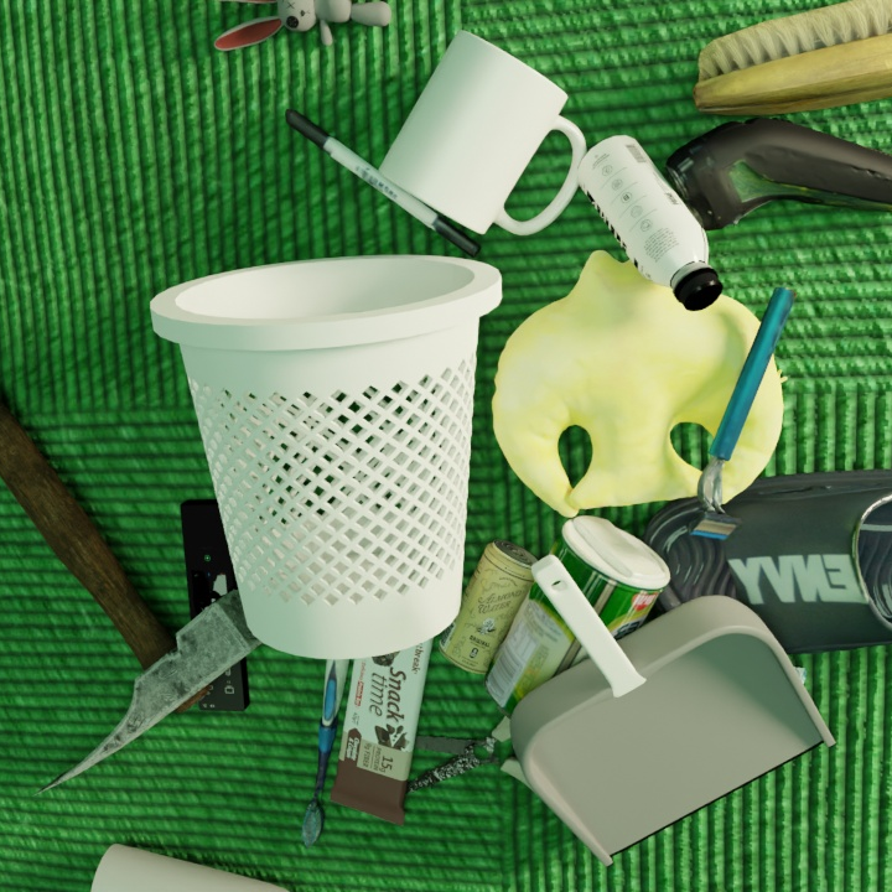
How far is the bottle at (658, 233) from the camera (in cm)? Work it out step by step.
Edges: (593, 145), (713, 302)
Real size parallel to the image plane ≈ 11.0 cm
Size in the image = √((713 - 593)² + (302 - 145)²) = 198 px
Focal length ≈ 1140 px
Depth = focal length · real size / size in the image = 1140 · 11.0 / 198 = 63.3 cm
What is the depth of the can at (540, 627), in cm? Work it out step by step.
Edges: (609, 521), (507, 713)
Real size parallel to the image plane ≈ 13.0 cm
Size in the image = √((609 - 507)² + (713 - 521)²) = 217 px
Depth = focal length · real size / size in the image = 1140 · 13.0 / 217 = 68.3 cm
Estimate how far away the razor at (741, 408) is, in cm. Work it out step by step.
Edges: (774, 290), (710, 538)
Real size parallel to the image plane ≈ 14.2 cm
Size in the image = √((774 - 710)² + (538 - 290)²) = 256 px
Depth = focal length · real size / size in the image = 1140 · 14.2 / 256 = 63.2 cm
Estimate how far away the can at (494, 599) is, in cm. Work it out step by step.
Edges: (520, 546), (458, 667)
Real size parallel to the image plane ≈ 8.7 cm
Size in the image = √((520 - 458)² + (667 - 546)²) = 136 px
Depth = focal length · real size / size in the image = 1140 · 8.7 / 136 = 72.9 cm
